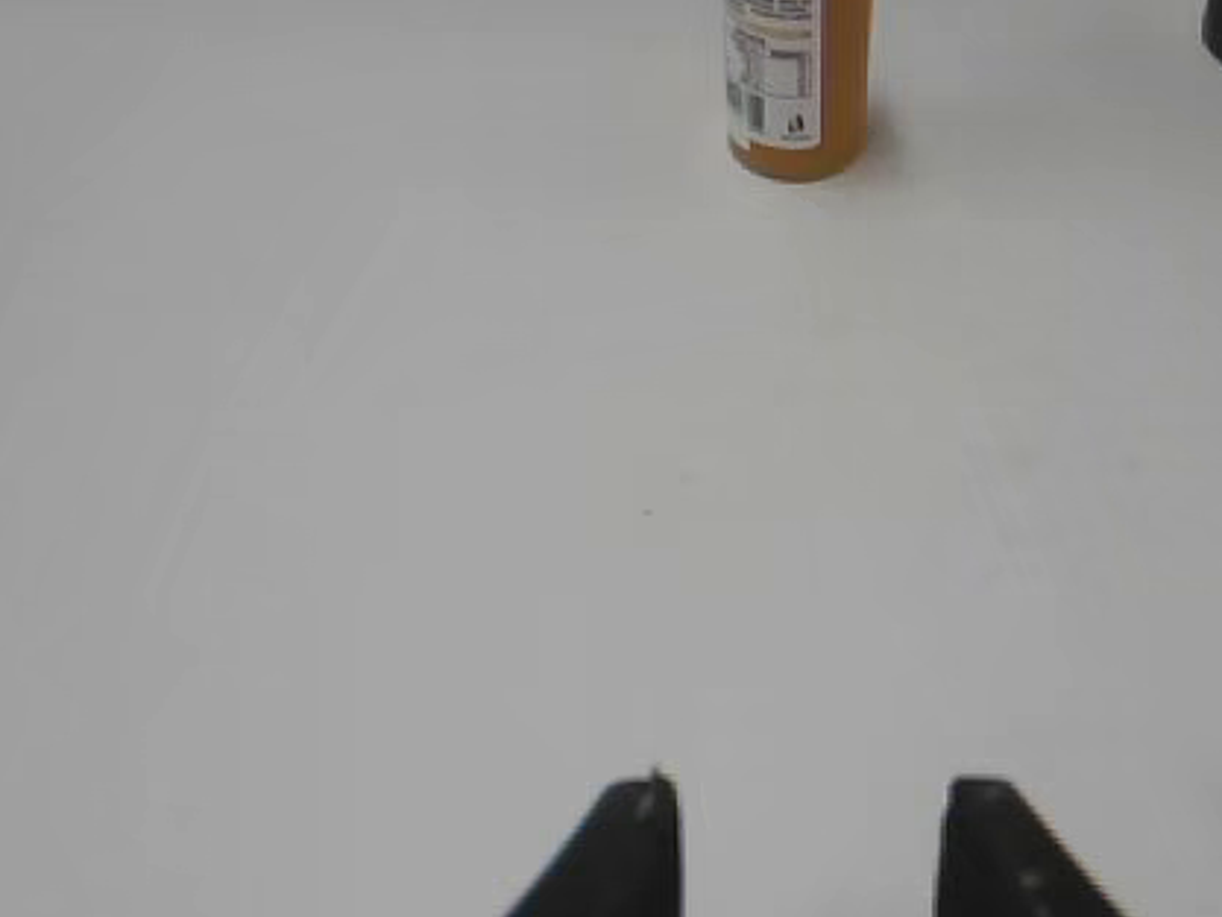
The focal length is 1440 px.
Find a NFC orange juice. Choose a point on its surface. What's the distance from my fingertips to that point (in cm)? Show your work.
Where the fingertips would meet: at (800, 879), depth ≈ 12.0 cm
NFC orange juice: at (795, 7), depth ≈ 47.3 cm
Ahead = object depth - fingertip depth = 47.3 - 12.0 = 35.3 cm
Right of the fingertips ≈ 0.5 cm
Down from the fingertips ≈ -19.3 cm
Distance = √(ahead² + right² + down²) = √(35.3² + 0.5² + (-19.3)²) = 40.2 cm
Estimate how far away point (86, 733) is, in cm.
37.9
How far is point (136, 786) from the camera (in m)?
0.370
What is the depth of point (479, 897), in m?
0.351
